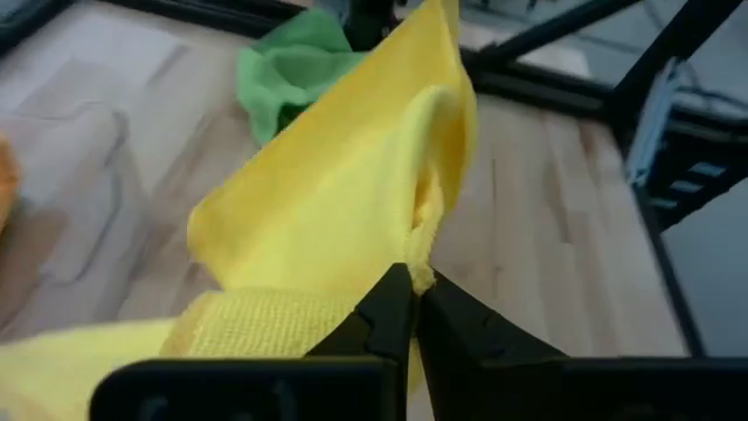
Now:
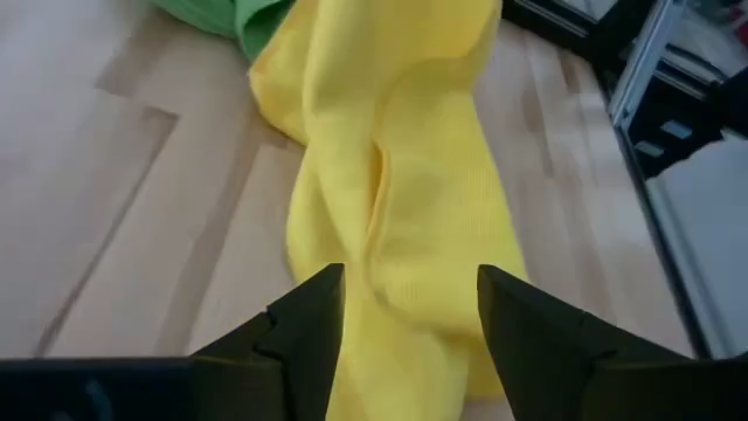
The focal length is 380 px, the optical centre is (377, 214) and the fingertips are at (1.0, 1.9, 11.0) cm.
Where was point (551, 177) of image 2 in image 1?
[568, 242]
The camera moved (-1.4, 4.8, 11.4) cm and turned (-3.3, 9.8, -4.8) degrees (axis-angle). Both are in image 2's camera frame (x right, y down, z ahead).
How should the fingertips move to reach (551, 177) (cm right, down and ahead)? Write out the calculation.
Match in image 1: (568, 242)
Lens distortion: small
Corrected for the turn = (568, 242) rotated by (3.3, -9.8, 4.8) degrees = (490, 231)
Shift in x = 490 - 551 = -61 px
Pixels from centre = 490 - 377 = 113 px
Depth = (focal length × move right - pixels from centre × move ahead) / shift = (380 × (-1.4) - 113 × 11.4) / (-61) = (-532 - 1288.2) / (-61) = -1820.2 / (-61) = 29.8 cm
Right of the camera = (x - centre x) × depth / focal length = (551 - 377) × 29.8 / 380 = 13.6 cm
Down from the camera = (y - centre y) × depth / focal length = (177 - 214) × 29.8 / 380 = -2.9 cm
From the fingertips = (right, down, depth) - fingertips = (13.6, -2.9, 29.8) - (1.0, 1.9, 11.0) = (12.6, -4.8, 18.8) cm
Between the fingers? no
